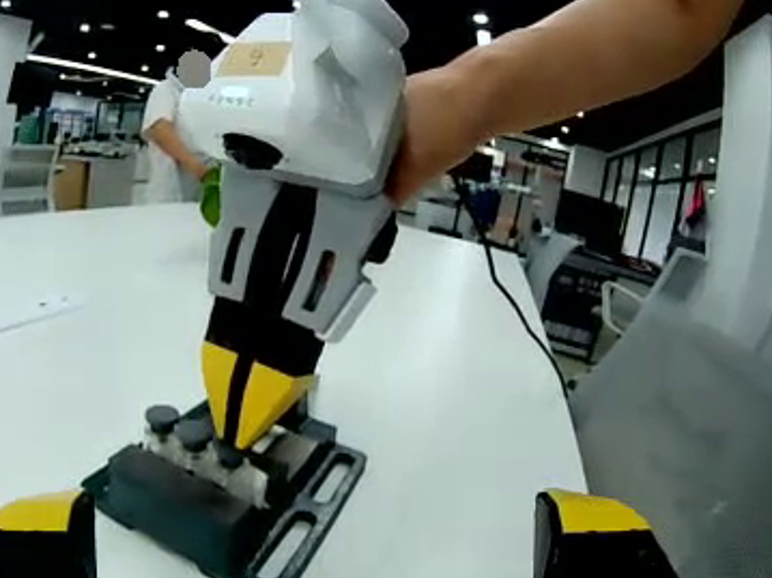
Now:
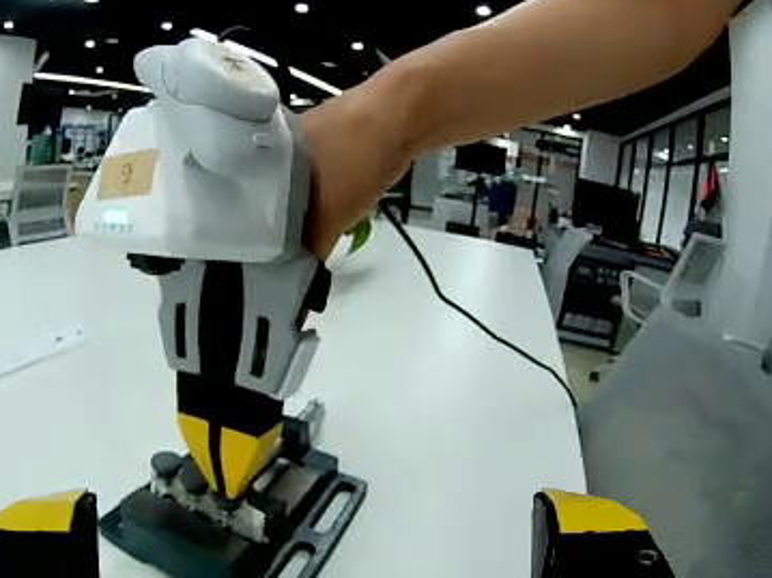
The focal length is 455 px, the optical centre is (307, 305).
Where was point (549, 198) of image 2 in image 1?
[533, 209]
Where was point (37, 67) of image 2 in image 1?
[31, 48]
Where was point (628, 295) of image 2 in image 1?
[609, 305]
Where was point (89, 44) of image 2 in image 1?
[84, 28]
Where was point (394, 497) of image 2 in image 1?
[392, 473]
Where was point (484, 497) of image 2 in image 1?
[483, 476]
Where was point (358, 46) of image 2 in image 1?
hidden
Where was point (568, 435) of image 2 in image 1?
[563, 425]
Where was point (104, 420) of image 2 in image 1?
[89, 383]
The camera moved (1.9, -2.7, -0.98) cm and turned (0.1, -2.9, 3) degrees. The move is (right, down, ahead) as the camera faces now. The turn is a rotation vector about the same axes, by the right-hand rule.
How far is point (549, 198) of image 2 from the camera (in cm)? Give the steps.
Match in image 1: (533, 209)
Lens distortion: too large to triangulate
Estimated depth: about 449.4 cm
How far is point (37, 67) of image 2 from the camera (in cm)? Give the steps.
Match in image 1: (31, 48)
Lens distortion: too large to triangulate
Estimated depth: about 480.7 cm
